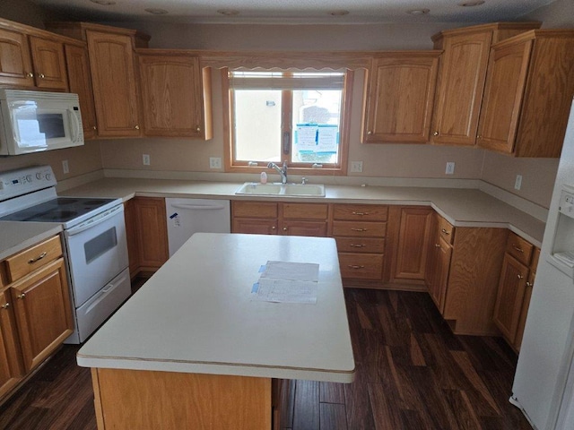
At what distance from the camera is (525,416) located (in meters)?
2.01

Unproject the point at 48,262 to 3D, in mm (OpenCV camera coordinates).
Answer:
(-1417, 280, 2229)

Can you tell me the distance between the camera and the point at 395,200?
3.12 m

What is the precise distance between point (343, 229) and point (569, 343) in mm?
1813

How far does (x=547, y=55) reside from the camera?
88.9 inches

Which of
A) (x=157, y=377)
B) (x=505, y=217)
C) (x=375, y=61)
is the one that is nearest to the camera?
(x=157, y=377)

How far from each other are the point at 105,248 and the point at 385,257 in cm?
227

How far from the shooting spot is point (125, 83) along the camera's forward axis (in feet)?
10.5

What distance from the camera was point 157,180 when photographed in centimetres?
376

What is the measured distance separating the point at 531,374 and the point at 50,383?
8.78ft

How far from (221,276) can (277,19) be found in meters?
2.60

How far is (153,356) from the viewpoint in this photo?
1077 millimetres

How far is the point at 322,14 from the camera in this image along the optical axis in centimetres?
309

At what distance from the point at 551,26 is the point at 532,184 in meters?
1.09

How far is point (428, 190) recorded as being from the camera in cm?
348

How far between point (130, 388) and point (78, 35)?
9.46 feet

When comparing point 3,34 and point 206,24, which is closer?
point 3,34

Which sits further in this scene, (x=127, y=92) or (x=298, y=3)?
(x=127, y=92)

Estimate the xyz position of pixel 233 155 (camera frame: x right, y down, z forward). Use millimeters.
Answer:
(-538, -601, 3775)

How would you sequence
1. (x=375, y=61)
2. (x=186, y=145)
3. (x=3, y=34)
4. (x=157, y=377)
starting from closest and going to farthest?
(x=157, y=377)
(x=3, y=34)
(x=375, y=61)
(x=186, y=145)

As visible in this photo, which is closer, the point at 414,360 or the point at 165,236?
the point at 414,360

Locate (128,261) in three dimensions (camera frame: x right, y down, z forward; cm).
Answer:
(-136, 40, 321)

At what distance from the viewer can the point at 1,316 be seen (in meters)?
1.92
